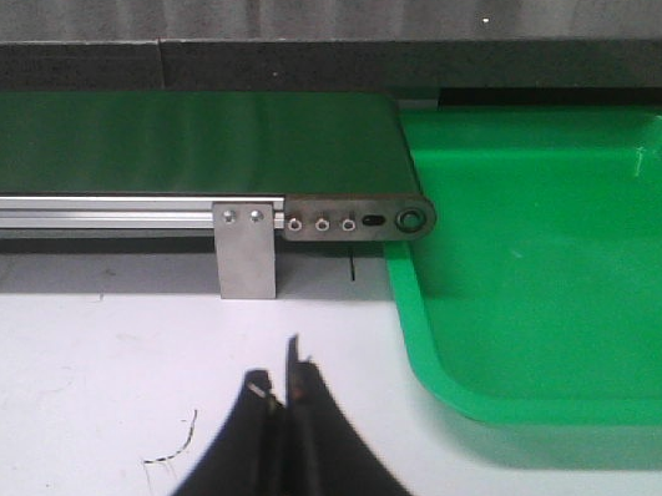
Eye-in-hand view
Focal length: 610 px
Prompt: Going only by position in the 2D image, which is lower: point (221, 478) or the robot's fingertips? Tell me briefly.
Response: Point (221, 478) is lower in the 2D image.

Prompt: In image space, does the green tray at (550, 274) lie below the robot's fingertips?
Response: No.

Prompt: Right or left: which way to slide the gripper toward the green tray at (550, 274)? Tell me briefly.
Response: I'd say right.

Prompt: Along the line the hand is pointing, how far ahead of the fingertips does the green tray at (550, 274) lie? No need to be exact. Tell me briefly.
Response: Around 25 cm forward.

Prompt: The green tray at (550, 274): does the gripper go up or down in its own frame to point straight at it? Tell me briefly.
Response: You'd move down.

